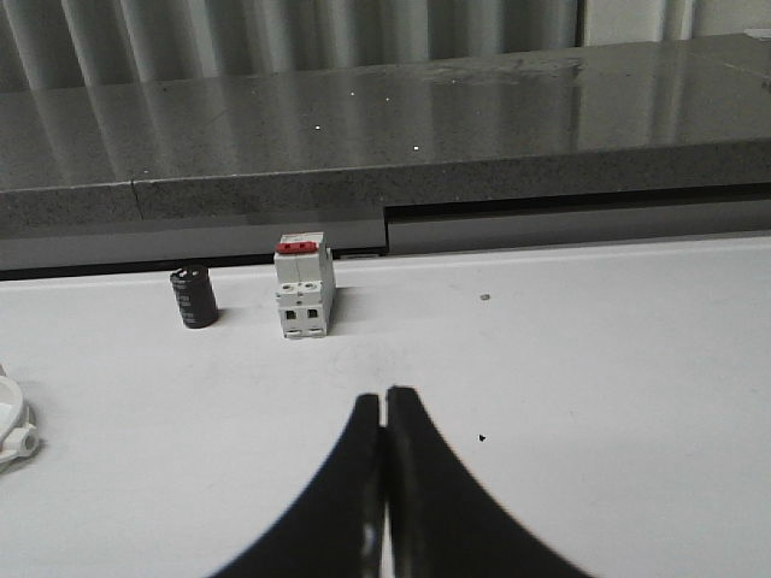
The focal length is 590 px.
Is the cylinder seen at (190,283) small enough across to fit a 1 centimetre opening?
No.
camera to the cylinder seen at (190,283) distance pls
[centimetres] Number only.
48.7
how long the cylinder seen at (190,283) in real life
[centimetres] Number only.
5.3
